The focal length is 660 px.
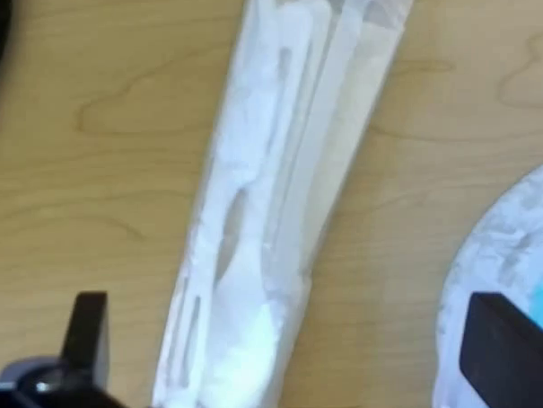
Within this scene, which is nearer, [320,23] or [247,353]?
[320,23]

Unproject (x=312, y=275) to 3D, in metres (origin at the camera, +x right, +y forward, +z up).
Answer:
(0.016, 0.268, -0.029)

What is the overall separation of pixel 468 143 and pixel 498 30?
40mm

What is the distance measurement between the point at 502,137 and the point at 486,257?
1.97 inches

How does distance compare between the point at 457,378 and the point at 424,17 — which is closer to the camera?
the point at 457,378

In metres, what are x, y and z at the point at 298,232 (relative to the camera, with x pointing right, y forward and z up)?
(0.010, 0.255, -0.011)

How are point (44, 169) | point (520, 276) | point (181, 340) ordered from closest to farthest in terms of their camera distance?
1. point (520, 276)
2. point (44, 169)
3. point (181, 340)

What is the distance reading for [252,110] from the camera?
0.790ft

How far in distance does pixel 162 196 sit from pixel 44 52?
67mm

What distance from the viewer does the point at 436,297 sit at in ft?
0.92

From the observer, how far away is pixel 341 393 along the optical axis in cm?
28.8

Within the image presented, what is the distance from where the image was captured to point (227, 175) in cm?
24.6

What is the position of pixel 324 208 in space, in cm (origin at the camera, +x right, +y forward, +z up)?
(1.9, 25.4, -0.2)

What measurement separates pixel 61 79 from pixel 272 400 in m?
0.15

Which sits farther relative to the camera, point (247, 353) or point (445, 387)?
point (247, 353)

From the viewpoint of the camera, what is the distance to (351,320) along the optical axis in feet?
0.91

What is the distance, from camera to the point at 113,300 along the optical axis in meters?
0.26

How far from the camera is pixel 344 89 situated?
0.796ft

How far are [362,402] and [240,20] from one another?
168mm

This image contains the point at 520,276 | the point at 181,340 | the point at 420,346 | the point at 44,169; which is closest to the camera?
the point at 520,276

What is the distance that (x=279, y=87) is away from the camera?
0.24m

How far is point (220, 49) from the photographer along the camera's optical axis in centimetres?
23.5

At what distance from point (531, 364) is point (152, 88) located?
0.500 feet
